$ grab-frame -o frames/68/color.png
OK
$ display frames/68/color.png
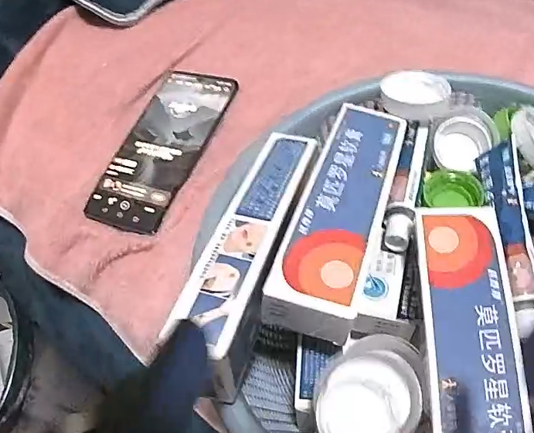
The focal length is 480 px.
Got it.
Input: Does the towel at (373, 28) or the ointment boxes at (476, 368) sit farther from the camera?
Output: The towel
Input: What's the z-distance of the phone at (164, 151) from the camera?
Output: About 35.9 centimeters
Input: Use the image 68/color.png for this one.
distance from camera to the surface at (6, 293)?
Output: About 55.1 centimeters
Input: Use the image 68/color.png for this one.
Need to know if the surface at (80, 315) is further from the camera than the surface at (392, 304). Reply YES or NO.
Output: YES
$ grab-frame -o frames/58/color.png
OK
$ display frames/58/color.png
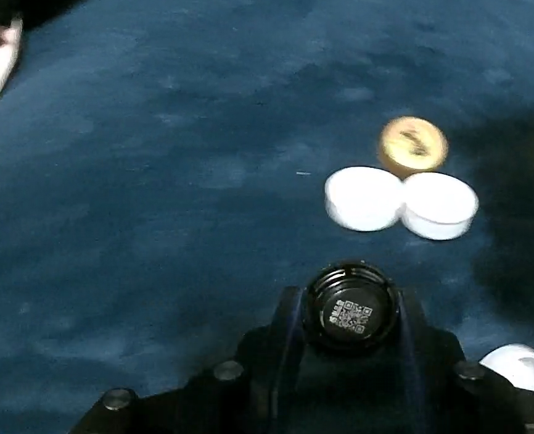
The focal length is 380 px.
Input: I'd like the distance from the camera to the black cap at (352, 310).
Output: About 11.6 centimeters
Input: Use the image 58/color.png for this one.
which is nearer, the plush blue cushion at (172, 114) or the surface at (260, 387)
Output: The surface at (260, 387)
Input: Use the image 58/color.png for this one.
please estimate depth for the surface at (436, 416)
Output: About 6.6 centimeters
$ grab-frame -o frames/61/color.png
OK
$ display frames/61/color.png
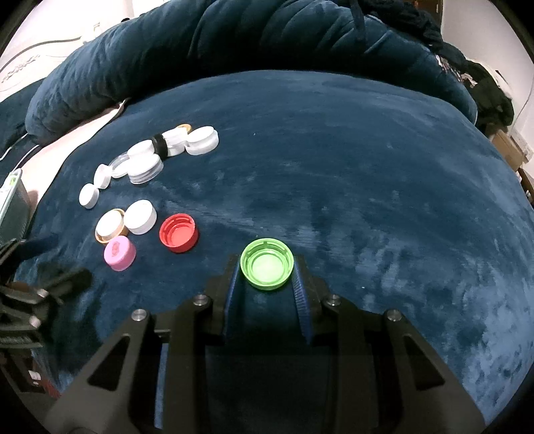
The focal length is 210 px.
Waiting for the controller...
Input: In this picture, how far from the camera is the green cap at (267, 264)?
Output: About 12.3 centimeters
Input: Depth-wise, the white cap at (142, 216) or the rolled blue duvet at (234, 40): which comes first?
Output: The white cap
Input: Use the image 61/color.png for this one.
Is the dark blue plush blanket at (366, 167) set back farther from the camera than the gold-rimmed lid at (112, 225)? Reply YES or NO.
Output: YES
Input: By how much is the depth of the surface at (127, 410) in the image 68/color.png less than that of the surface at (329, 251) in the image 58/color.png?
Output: 6.5 centimeters
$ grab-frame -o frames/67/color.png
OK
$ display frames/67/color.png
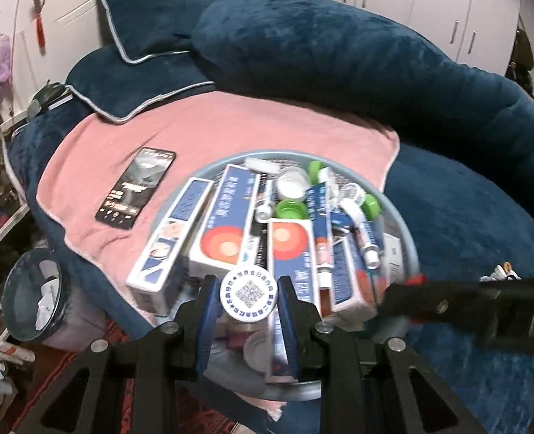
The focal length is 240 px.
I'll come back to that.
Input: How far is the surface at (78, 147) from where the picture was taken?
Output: About 34.3 centimeters
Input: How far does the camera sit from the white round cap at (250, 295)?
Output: About 11.1 centimeters
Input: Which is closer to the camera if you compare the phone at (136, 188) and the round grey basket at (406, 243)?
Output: The round grey basket
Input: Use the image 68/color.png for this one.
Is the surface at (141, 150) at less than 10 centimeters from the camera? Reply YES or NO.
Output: NO
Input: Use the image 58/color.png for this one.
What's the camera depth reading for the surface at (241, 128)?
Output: About 19.5 centimeters
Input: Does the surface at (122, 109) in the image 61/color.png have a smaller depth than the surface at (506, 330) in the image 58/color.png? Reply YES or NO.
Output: NO
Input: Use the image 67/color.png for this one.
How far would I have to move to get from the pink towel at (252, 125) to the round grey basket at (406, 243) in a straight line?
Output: About 35.1 centimeters
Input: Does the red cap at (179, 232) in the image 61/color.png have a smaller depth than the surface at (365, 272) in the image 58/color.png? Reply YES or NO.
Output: NO
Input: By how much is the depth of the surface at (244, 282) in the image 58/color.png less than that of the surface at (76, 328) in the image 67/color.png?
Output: 23.9 centimeters
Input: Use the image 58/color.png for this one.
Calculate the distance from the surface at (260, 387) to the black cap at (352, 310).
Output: About 4.7 centimeters
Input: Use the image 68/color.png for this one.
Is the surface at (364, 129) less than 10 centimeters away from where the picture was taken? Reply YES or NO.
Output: NO
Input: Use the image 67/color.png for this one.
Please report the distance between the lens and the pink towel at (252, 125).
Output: About 44.5 centimeters
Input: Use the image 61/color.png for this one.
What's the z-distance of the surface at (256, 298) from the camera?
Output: About 11.9 centimeters
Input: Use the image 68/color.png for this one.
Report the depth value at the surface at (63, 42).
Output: About 45.7 centimeters
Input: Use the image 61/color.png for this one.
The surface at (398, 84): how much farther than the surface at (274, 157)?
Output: About 21.5 centimeters
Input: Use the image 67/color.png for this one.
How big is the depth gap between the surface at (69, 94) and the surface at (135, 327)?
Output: About 20.1 centimeters
